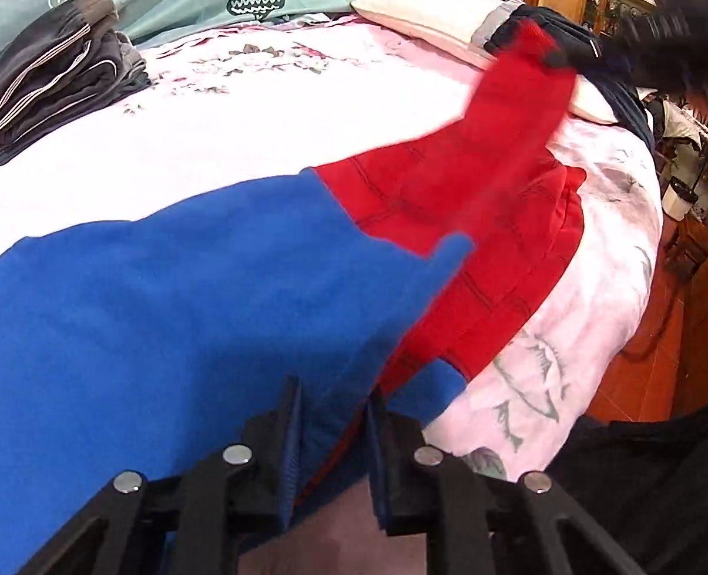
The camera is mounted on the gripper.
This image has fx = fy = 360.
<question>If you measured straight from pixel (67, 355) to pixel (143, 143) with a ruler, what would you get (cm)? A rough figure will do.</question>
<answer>25 cm</answer>
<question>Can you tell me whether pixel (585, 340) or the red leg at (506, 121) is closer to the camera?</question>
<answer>Pixel (585, 340)</answer>
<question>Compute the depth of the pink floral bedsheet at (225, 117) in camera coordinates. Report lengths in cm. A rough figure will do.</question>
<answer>32 cm</answer>
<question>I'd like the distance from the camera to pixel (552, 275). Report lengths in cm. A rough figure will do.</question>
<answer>17 cm</answer>
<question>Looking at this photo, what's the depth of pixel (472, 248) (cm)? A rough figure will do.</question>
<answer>17 cm</answer>
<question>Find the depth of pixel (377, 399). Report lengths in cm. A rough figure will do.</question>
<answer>11 cm</answer>
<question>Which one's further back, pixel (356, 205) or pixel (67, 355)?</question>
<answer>Pixel (356, 205)</answer>
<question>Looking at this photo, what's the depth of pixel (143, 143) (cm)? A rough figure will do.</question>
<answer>28 cm</answer>
